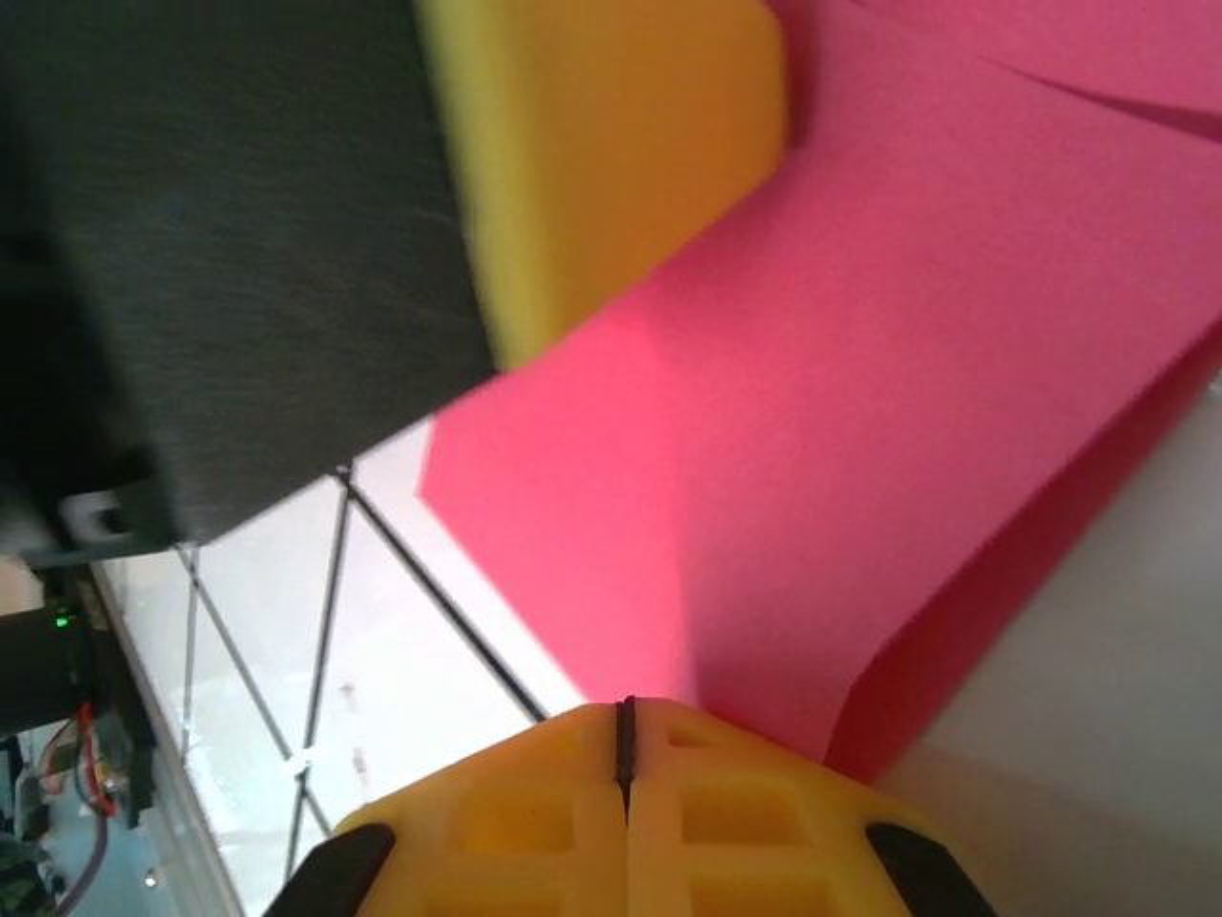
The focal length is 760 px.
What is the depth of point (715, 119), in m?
0.068
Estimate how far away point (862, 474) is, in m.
0.079
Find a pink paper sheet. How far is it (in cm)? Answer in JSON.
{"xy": [974, 262], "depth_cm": 6.9}
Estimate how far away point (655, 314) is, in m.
0.097
